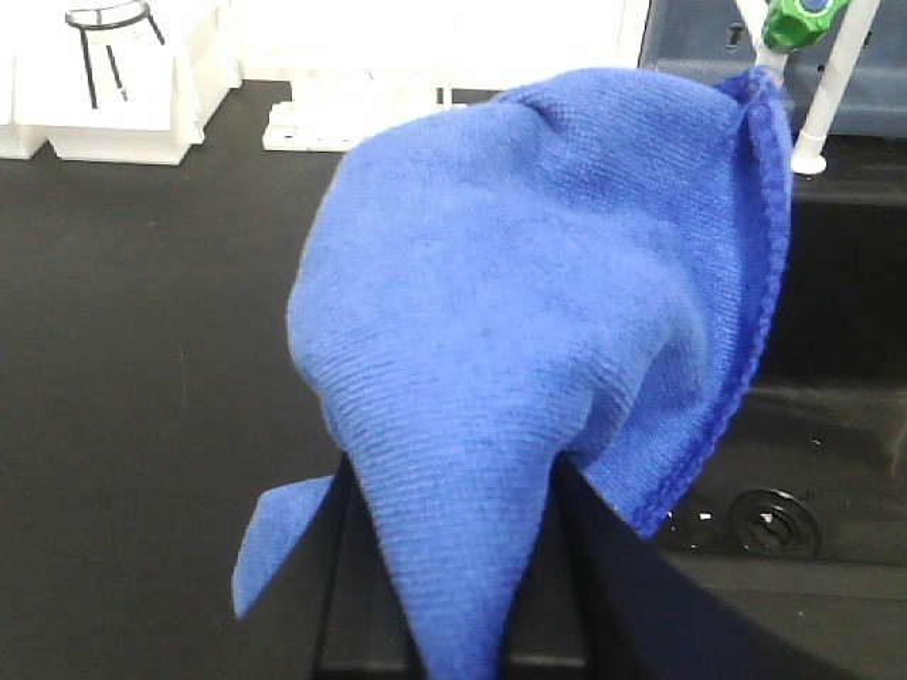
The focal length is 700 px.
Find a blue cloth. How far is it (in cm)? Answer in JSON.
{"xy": [539, 298], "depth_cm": 11.1}
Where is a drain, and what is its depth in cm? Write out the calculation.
Position in the image: (774, 522)
Edge pixels: (730, 524), (817, 524)
Apparent span = 817 - 730 = 87 px
Physical span ≈ 8.8 cm
Distance = focal length * physical span / apparent span = 700 * 8.8 / 87 = 70.8 cm
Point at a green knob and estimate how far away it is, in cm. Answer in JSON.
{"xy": [802, 21], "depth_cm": 44.3}
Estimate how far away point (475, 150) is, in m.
0.12
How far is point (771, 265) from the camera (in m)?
0.14
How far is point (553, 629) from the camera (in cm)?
8.1
